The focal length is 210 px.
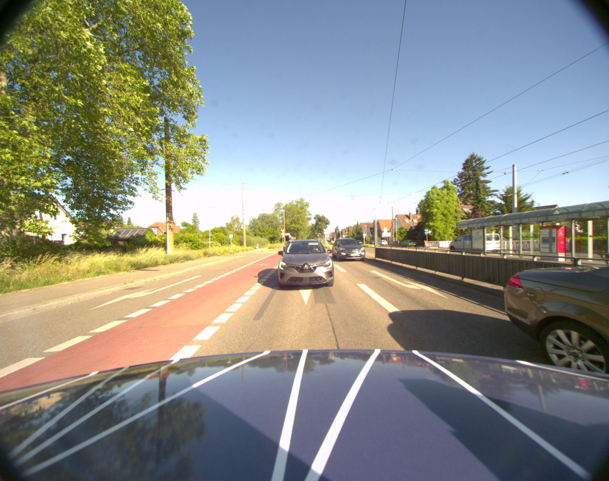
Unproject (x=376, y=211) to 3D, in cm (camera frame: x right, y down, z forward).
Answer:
(916, -410, 2786)

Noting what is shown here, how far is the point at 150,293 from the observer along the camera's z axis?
24.2 feet

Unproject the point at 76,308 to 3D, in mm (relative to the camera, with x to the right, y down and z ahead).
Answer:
(-6312, 1814, 5886)

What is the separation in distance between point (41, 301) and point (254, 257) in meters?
15.3

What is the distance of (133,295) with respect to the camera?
7.20 metres

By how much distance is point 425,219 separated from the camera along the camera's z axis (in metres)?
41.4

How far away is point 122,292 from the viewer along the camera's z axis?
767 cm

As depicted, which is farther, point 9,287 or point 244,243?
point 244,243

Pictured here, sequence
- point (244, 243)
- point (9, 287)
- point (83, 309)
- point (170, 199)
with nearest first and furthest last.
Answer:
point (83, 309) → point (9, 287) → point (170, 199) → point (244, 243)

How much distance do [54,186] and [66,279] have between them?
343cm

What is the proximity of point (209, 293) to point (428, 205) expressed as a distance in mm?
43587

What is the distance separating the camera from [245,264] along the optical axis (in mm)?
15694

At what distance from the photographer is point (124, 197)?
1259cm

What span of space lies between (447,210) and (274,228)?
4249cm

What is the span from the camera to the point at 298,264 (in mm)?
6429

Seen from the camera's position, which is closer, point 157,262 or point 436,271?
point 436,271

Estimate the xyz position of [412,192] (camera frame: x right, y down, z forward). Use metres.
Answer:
(17.07, -7.98, 34.19)

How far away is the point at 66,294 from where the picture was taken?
6.91 meters

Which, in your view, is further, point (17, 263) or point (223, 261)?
point (223, 261)

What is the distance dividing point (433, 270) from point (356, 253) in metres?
7.10

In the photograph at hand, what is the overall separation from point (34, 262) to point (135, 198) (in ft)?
15.6

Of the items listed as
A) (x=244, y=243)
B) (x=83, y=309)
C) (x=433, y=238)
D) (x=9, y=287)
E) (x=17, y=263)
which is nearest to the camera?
(x=83, y=309)

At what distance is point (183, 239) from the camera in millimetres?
26078
